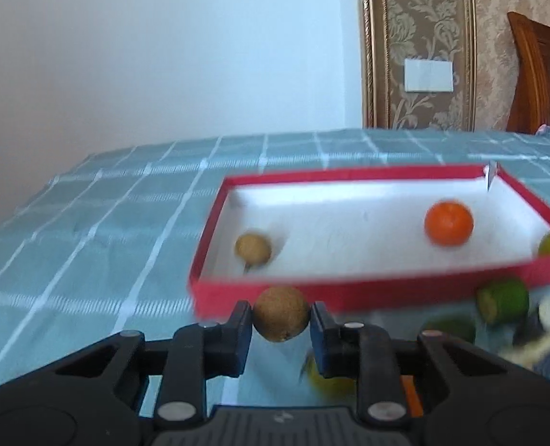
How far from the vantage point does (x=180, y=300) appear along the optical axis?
0.846 feet

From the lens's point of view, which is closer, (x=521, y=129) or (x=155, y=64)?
(x=155, y=64)

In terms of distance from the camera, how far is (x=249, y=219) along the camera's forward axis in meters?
0.361

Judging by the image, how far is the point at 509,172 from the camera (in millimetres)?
452

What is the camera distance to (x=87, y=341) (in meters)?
0.220

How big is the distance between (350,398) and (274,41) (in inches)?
33.64

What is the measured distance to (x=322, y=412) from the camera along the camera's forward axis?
61mm

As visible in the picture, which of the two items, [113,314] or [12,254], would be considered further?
[12,254]

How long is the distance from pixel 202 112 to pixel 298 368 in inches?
30.61

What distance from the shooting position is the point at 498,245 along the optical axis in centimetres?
28.5

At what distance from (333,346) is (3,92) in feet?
3.253

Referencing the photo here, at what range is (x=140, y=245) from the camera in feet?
1.098

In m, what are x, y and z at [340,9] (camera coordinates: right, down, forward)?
(0.172, -0.569, 0.819)

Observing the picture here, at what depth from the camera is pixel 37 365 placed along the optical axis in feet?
0.639

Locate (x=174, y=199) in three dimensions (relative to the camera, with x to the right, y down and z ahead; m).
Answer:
(-0.125, -0.030, 0.433)

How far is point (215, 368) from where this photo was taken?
96 millimetres

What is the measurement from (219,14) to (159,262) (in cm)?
70.6

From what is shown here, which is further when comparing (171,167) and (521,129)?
(521,129)

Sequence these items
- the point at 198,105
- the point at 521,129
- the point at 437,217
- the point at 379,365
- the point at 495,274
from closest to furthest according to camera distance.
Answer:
the point at 379,365
the point at 495,274
the point at 437,217
the point at 198,105
the point at 521,129

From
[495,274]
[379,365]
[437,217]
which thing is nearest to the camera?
[379,365]

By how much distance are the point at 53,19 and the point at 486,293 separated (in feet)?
3.213

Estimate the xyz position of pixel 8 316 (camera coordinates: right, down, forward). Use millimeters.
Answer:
(-230, 81, 238)

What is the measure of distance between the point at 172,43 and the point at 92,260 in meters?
0.652
